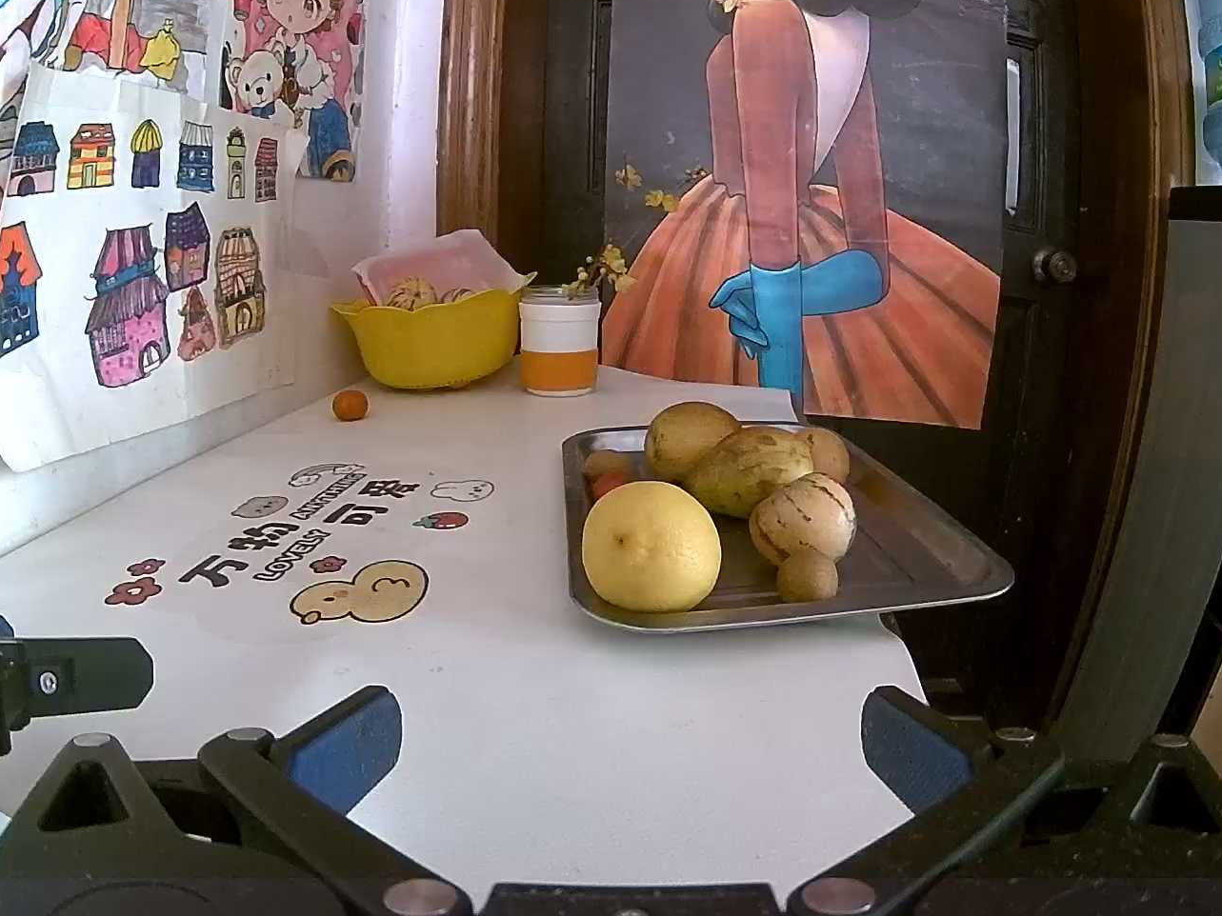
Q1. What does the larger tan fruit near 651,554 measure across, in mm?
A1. 53 mm wide.

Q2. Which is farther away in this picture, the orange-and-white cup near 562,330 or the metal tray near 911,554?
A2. I'd go with the orange-and-white cup.

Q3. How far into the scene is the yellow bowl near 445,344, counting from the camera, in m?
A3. Depth: 0.660 m.

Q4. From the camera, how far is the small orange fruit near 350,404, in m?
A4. Roughly 0.597 m.

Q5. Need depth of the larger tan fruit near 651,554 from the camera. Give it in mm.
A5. It's about 264 mm away.

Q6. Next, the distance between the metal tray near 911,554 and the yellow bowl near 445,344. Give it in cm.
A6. Roughly 48.7 cm in a straight line.

